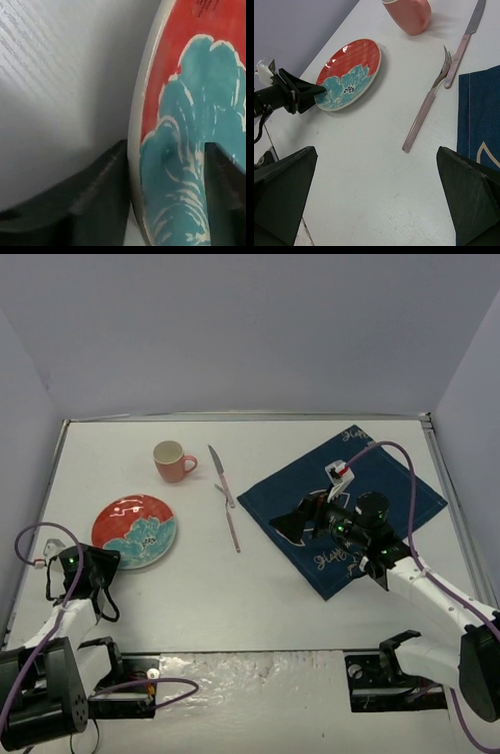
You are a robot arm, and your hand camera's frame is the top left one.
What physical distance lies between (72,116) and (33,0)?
0.135 ft

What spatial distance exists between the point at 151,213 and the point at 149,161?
0.064 ft

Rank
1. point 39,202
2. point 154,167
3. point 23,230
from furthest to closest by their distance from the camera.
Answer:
point 154,167, point 39,202, point 23,230

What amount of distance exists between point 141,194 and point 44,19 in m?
0.068

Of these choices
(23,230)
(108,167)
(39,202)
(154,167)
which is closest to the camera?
(23,230)

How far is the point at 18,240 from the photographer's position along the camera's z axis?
50 millimetres

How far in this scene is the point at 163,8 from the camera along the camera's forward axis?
111 millimetres

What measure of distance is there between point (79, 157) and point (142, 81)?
0.043 m

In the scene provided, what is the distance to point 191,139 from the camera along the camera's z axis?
146mm

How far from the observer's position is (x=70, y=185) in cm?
10.0

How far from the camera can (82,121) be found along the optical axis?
0.453 feet

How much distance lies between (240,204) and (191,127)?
6.7 cm

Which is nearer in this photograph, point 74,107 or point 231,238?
point 231,238

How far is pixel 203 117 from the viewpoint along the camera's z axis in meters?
0.149

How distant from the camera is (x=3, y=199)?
5.09 inches

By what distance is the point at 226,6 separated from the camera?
140 millimetres

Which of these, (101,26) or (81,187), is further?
(101,26)

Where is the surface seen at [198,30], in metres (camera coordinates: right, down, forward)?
(0.028, -0.035, 0.133)

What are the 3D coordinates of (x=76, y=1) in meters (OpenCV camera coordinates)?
(-0.016, -0.042, 0.127)

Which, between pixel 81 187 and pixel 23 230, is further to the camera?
pixel 81 187

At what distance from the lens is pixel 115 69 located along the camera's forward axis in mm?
140

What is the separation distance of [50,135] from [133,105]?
33 millimetres

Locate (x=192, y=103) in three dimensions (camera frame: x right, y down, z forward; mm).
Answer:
(28, -8, 143)
